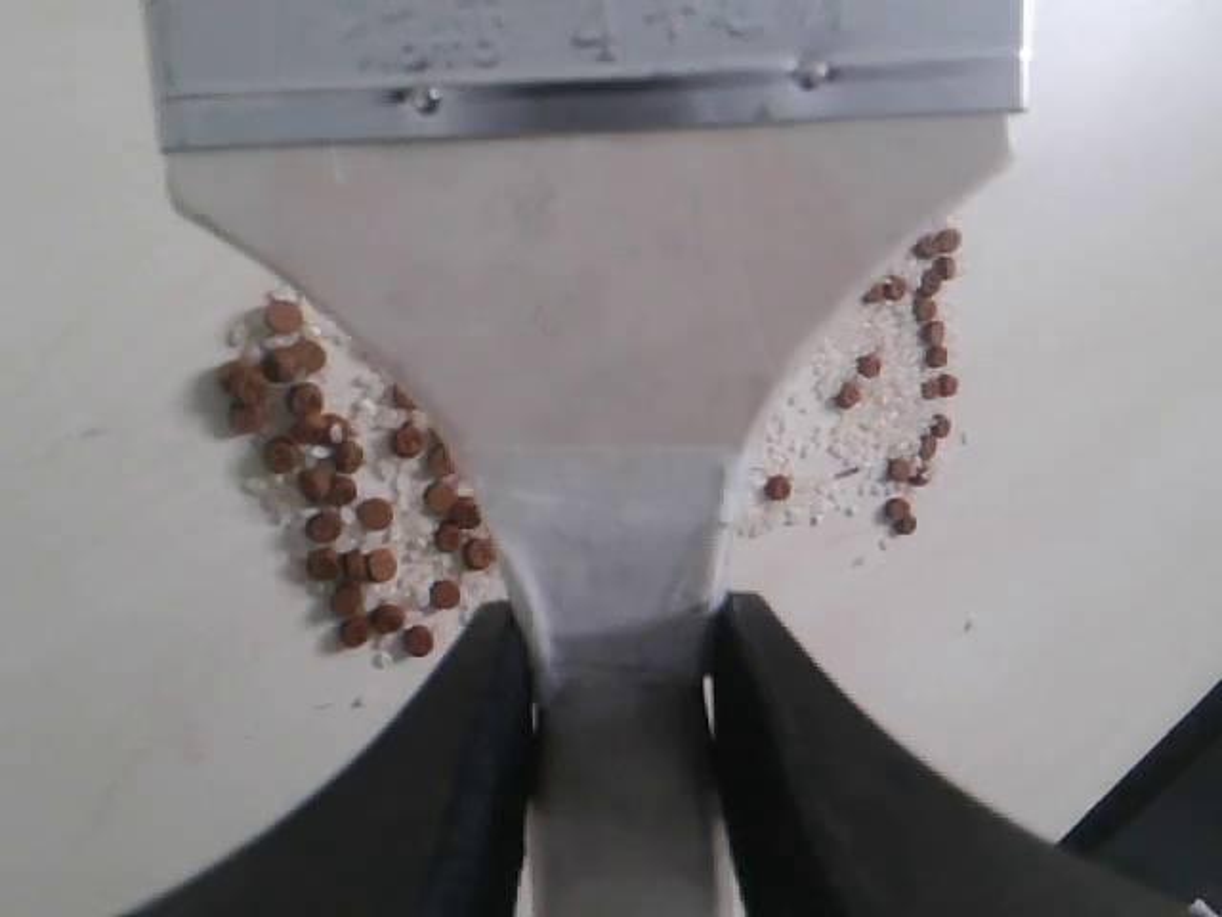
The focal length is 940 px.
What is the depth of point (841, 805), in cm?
7.1
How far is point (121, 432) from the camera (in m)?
0.20
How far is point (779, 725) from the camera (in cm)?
8.5
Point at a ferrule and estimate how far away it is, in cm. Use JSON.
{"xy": [573, 94], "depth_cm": 10.0}
